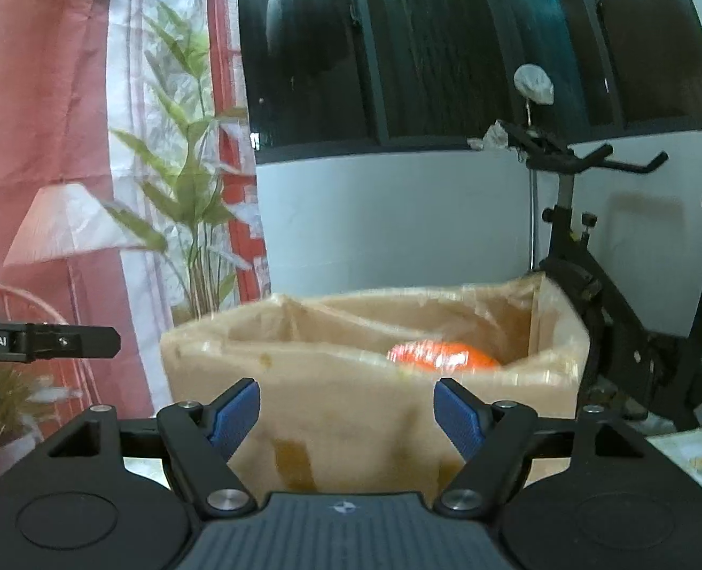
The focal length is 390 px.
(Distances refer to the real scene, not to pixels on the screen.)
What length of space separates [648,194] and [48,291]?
159.8 cm

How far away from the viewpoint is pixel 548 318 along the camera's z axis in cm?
26.2

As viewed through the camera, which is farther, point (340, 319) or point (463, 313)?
point (340, 319)

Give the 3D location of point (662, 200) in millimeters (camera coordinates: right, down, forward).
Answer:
(1014, -275, 985)

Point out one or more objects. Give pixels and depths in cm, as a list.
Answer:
- exercise bike [619, 313]: 99.0 cm
- orange snack packet [447, 356]: 31.2 cm

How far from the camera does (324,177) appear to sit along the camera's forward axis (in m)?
1.262

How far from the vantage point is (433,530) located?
49 mm

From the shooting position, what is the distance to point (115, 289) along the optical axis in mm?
611

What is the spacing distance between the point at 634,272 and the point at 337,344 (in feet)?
4.072

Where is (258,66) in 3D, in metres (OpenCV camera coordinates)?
(-0.340, -0.814, 1.300)

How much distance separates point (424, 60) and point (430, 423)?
1712 millimetres

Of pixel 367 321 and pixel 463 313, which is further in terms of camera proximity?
pixel 367 321

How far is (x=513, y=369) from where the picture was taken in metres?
0.186

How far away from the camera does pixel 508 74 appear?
1.573 meters

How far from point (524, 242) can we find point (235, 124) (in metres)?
1.251

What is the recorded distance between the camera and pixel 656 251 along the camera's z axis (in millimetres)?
1041

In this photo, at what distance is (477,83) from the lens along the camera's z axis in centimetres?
158.3

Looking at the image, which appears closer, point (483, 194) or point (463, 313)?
point (463, 313)
